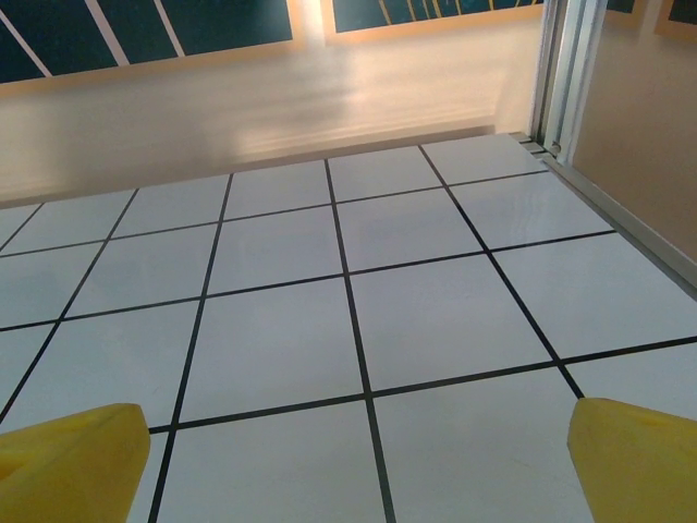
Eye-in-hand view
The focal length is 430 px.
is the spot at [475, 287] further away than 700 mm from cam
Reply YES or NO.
NO

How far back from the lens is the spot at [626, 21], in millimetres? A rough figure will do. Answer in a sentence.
That's 373 mm.

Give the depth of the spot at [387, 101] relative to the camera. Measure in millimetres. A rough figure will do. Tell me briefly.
About 462 mm.

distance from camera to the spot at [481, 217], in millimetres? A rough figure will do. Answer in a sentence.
It's about 335 mm away.

